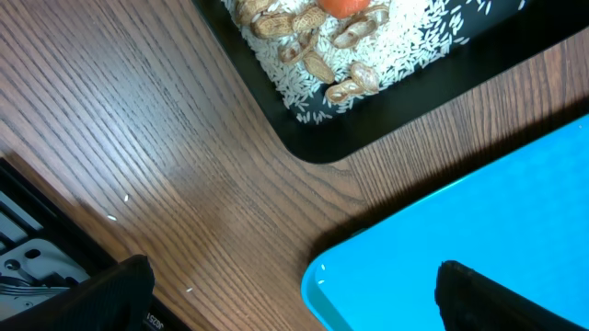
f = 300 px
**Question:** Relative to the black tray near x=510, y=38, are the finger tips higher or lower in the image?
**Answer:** lower

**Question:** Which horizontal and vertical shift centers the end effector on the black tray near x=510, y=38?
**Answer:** 5 in right, then 3 in up

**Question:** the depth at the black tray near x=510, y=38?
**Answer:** 7 in

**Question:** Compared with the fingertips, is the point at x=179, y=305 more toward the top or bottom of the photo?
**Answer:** bottom

